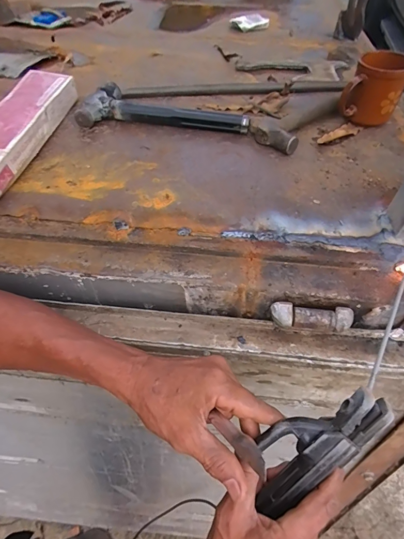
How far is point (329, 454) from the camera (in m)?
0.263
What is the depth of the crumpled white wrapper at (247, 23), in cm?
90.0
